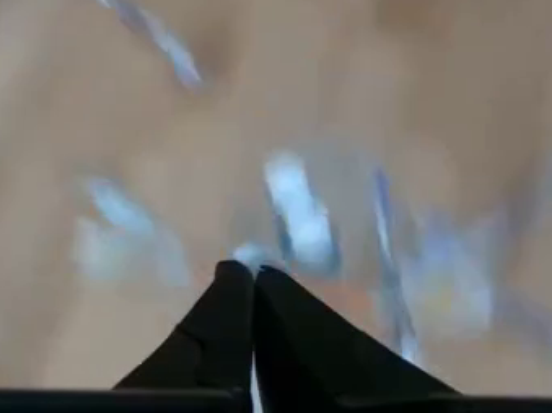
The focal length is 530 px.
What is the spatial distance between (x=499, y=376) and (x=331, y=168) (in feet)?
0.554

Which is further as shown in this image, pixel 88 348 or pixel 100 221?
pixel 100 221

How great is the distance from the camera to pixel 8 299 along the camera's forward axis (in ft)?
1.210

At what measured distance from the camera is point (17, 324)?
0.362 meters

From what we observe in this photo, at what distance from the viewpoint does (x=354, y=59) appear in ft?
1.410

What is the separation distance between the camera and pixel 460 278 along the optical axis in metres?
0.361

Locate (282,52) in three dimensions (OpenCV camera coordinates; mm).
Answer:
(4, -127, 436)

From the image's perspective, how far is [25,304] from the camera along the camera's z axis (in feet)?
1.205

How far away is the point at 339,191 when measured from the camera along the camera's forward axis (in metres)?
0.387

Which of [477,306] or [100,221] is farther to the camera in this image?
[100,221]

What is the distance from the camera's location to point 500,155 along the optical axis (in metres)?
0.392

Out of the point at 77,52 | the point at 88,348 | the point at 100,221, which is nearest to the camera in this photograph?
the point at 88,348

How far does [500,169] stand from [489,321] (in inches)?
4.17

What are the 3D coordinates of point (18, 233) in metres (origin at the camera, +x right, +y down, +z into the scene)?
(-0.201, 0.021, 0.389)

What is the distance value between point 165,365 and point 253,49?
0.406 meters

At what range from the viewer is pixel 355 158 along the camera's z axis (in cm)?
39.7

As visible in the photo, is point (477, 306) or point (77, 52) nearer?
point (477, 306)

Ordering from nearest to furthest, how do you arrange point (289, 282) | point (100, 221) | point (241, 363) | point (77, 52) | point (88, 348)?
point (241, 363)
point (289, 282)
point (88, 348)
point (100, 221)
point (77, 52)

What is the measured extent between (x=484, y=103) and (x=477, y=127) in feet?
0.071

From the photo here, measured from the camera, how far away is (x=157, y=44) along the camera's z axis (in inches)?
17.65

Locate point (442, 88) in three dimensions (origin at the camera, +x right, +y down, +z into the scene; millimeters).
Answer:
(123, -89, 415)

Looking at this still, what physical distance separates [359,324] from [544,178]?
162 mm

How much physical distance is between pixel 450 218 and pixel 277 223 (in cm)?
11.6
